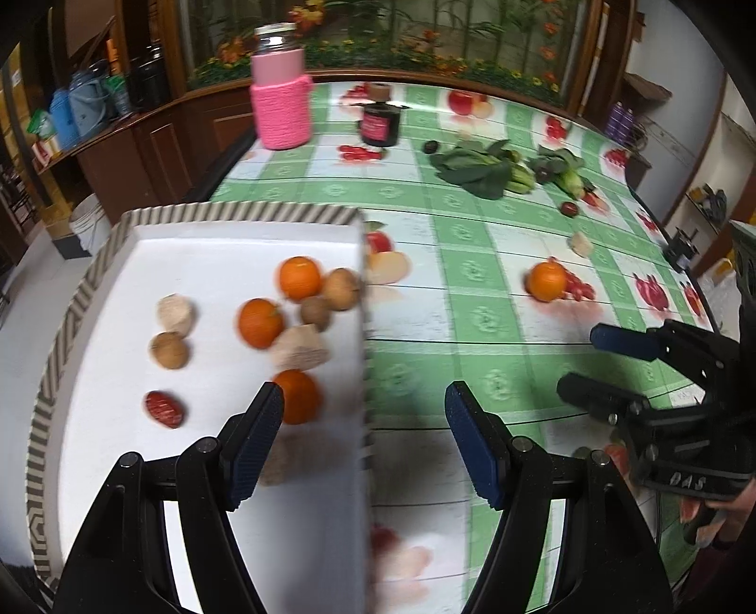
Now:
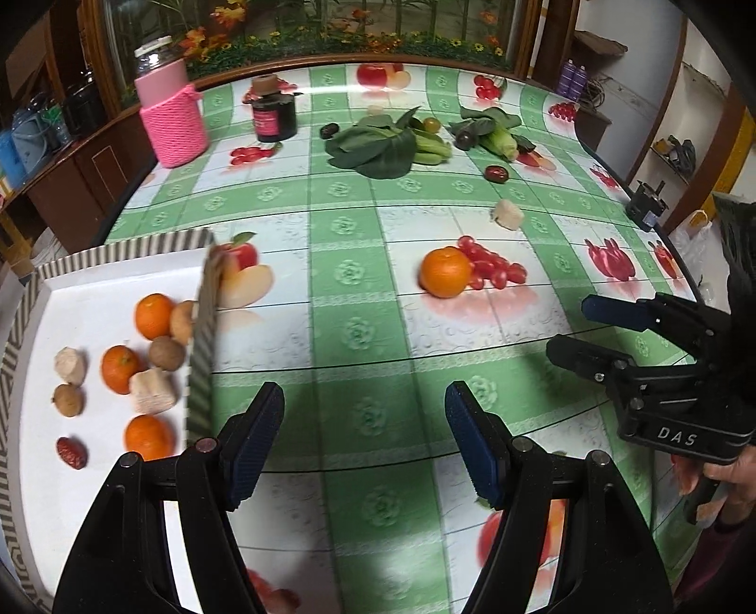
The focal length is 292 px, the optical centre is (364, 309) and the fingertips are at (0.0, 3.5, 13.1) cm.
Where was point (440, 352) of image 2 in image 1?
[543, 341]
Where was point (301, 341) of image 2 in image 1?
[441, 320]
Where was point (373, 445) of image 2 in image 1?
[502, 408]
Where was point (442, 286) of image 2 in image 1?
[547, 291]
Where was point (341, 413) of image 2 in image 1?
[477, 380]
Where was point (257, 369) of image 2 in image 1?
[404, 338]
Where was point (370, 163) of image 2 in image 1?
[473, 183]
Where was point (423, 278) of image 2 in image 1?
[530, 284]
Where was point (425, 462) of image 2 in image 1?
[537, 424]
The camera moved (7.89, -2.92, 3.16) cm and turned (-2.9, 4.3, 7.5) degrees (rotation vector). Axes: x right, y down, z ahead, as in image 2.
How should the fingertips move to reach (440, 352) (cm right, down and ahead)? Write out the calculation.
Match in image 1: (543, 341)
Lens distortion: too large to triangulate
Estimated depth ≈ 17.5 cm
Right of the camera = (x - centre x) × depth / focal length = (440 - 364) × 17.5 / 292 = 4.6 cm
Down from the camera = (y - centre y) × depth / focal length = (352 - 309) × 17.5 / 292 = 2.6 cm
From the fingertips = (right, down, depth) - fingertips = (4.6, 2.6, 17.5) - (0.0, 3.5, 13.1) = (4.6, -0.9, 4.4) cm
If I closed now, would that point be between the fingertips? no
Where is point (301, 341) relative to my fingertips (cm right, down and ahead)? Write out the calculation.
Match in image 1: (441, 320)
Lens distortion: small
With the camera's turn undone = (441, 320) rotated by (2.9, -4.3, -7.5) degrees = (418, 297)
Parallax in x = 418 - 301 = 117 px
Pixels from centre = 418 - 364 = 54 px
Depth = (focal length × move right - pixels from centre × move ahead) / parallax = (292 × 7.89 - 54 × 3.16) / 117 = (2303.88 - 170.64) / 117 = 2133.24 / 117 = 18.2 cm
Right of the camera = (x - centre x) × depth / focal length = (301 - 364) × 18.2 / 292 = -3.9 cm
Down from the camera = (y - centre y) × depth / focal length = (341 - 309) × 18.2 / 292 = 2.0 cm
From the fingertips = (right, down, depth) - fingertips = (-3.9, 2.0, 18.2) - (0.0, 3.5, 13.1) = (-3.9, -1.5, 5.1) cm
If I closed now, would that point be between the fingertips? no
